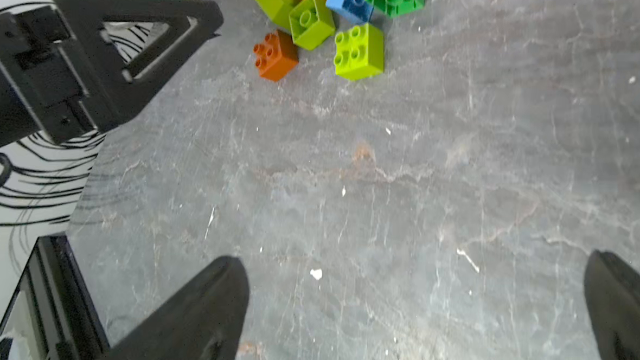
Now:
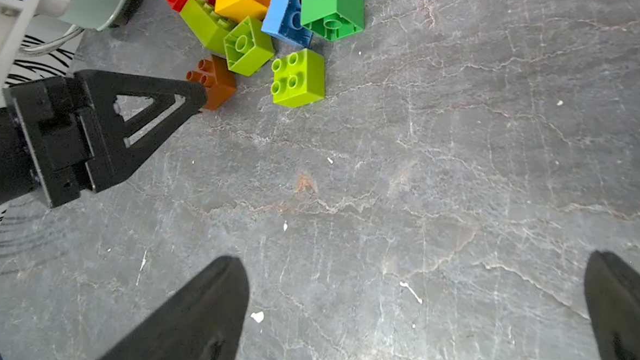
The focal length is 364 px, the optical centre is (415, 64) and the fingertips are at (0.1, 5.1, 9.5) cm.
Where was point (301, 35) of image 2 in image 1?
[362, 11]
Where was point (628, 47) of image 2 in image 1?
out of view
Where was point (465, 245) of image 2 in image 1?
[525, 218]
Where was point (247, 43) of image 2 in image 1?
[311, 18]
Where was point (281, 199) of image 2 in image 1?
[340, 166]
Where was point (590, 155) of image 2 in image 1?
out of view
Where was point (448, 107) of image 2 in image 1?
[509, 82]
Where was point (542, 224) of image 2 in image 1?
[608, 201]
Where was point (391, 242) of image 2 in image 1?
[448, 211]
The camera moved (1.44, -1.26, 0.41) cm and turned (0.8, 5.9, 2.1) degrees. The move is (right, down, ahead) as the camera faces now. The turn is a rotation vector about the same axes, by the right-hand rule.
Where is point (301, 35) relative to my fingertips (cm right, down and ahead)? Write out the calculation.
Same point in image 1: (362, 11)
Lens distortion: small
With the camera's turn undone = (362, 11) rotated by (-0.8, -5.9, -2.1) degrees = (321, 18)
Disparity in x = 321 − 301 = 20 px
Pixels from centre = 321 − 415 = -94 px
Depth = (focal length × move right − pixels from centre × move ahead) / disparity = (364 × 1.44 − (-94) × 0.41) / 20 = (524.16 − (-38.54)) / 20 = 562.7 / 20 = 28.1 cm
Right of the camera = (x − centre x) × depth / focal length = (301 − 415) × 28.1 / 364 = -8.8 cm
Down from the camera = (y − centre y) × depth / focal length = (35 − 64) × 28.1 / 364 = -2.2 cm
Offset = (right, down, depth) − fingertips = (-8.8, -2.2, 28.1) − (0.1, 5.1, 9.5) = (-8.9, -7.3, 18.6) cm
Between the fingers? no
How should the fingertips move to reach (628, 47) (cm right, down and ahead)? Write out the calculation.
Same point in image 1: out of view, so can't triangulate
Depth ≈ 18.0 cm
Right of the camera = (x − centre x) × depth / focal length = (628 − 415) × 18.0 / 364 = 10.5 cm
Down from the camera = (y − centre y) × depth / focal length = (47 − 64) × 18.0 / 364 = -0.8 cm
Offset = (right, down, depth) − fingertips = (10.5, -0.8, 18.0) − (0.1, 5.1, 9.5) = (10.4, -5.9, 8.5) cm
Between the fingers? no
